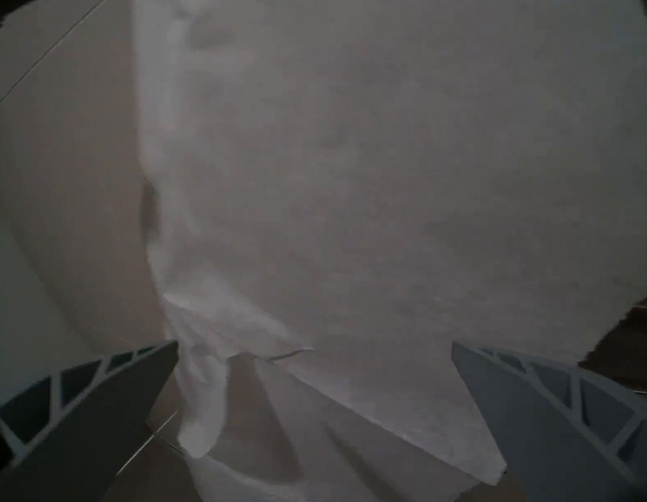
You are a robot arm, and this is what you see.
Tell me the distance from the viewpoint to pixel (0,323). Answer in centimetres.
108 cm
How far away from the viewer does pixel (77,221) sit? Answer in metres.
0.69 m
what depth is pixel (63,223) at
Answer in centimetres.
75 cm
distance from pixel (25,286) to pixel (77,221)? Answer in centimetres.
66 cm
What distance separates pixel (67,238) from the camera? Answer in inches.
31 in
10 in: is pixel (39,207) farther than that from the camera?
Yes
